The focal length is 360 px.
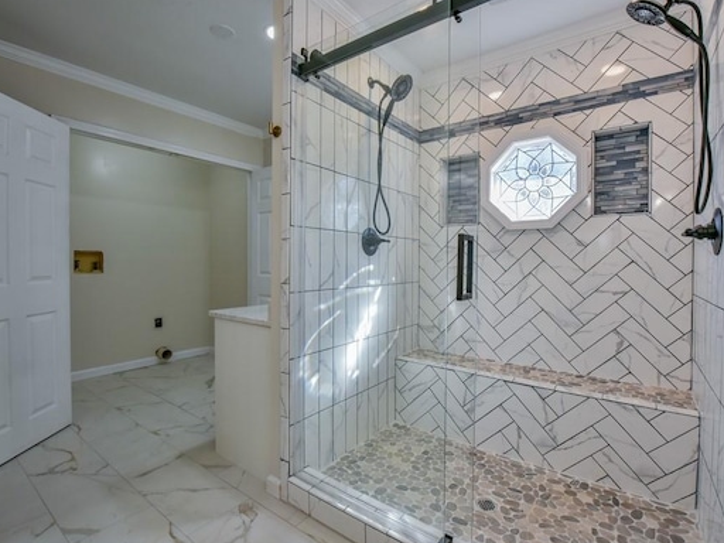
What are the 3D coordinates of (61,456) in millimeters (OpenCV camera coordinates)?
(-1737, 1067, 2096)

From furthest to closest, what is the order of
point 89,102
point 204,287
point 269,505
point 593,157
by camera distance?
point 204,287
point 89,102
point 593,157
point 269,505

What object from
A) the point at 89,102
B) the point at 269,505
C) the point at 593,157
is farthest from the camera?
the point at 89,102

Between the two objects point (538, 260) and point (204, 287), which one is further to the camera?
point (204, 287)

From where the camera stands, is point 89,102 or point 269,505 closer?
point 269,505

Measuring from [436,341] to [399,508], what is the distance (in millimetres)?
1099

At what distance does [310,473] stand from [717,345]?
1742mm

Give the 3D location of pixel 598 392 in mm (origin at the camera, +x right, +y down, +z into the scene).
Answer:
(1213, 619, 1821)

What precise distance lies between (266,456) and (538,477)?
1408 millimetres

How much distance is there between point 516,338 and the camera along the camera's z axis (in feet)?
7.46

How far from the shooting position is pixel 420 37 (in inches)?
73.4

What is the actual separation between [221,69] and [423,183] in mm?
1707

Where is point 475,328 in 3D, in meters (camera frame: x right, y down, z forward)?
(0.73, 0.37, 2.29)

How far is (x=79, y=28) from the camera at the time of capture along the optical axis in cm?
218

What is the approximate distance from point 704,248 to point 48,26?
3645 millimetres

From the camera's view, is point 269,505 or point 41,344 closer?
point 269,505

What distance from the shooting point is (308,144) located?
5.84ft

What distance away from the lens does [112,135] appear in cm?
282

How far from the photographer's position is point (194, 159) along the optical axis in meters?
3.41

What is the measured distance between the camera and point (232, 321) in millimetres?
1996

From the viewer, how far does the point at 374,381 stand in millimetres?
2236

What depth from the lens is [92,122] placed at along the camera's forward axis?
107 inches

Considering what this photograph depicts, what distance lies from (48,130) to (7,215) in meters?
0.66
